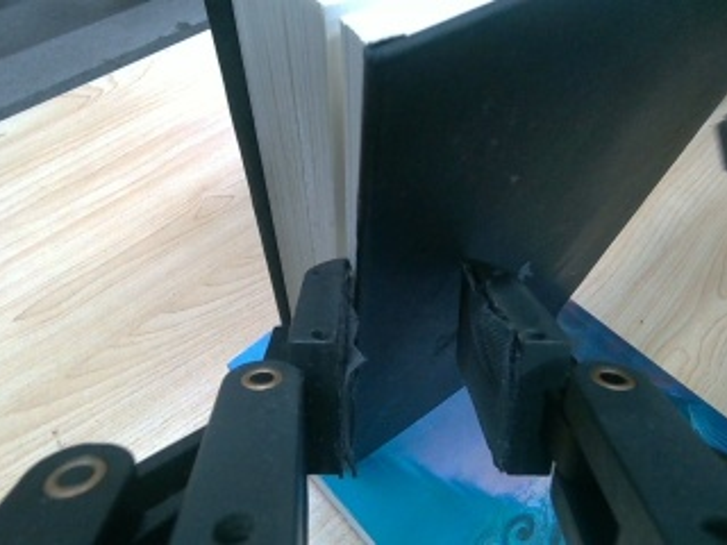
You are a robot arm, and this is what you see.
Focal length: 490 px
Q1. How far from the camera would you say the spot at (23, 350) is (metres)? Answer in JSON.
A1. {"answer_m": 0.283}

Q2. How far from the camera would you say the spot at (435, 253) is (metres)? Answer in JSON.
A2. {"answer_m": 0.097}

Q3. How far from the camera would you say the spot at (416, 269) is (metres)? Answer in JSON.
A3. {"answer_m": 0.097}

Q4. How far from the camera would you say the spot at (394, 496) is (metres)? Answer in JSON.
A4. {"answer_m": 0.218}

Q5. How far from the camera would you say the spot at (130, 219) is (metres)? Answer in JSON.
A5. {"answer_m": 0.337}

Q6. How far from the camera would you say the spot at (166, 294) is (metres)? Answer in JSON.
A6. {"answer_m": 0.307}

